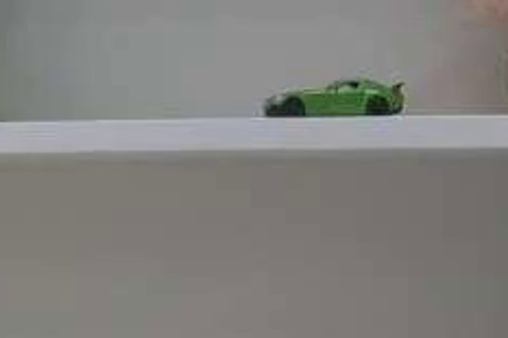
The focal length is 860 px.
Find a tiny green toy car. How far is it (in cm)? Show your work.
Pixel: (334, 97)
Edges: (275, 98), (404, 98)
Span in the image = 404 - 275 = 129 px
Real span ≈ 7.6 cm
Depth = focal length * real span / span in the image = 860 * 7.6 / 129 = 50.7 cm
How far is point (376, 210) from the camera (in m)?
0.718
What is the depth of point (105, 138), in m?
0.494
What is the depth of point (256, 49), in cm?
71.1
